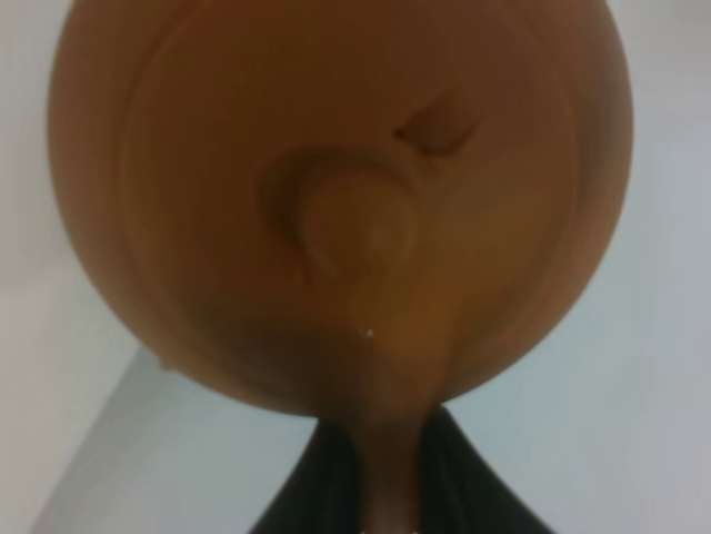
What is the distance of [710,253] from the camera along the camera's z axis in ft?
0.654

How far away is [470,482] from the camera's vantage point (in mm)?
90

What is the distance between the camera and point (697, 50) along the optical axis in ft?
0.604

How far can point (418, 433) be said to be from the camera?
0.348 ft

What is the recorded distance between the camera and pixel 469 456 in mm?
98

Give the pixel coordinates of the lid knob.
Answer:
(360, 228)

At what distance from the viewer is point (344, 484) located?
0.093m

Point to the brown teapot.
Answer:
(334,200)
